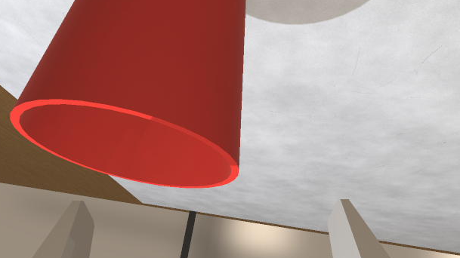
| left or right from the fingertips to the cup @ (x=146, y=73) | Left |
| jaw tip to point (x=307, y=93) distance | 190mm |
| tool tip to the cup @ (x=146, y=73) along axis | 20mm |
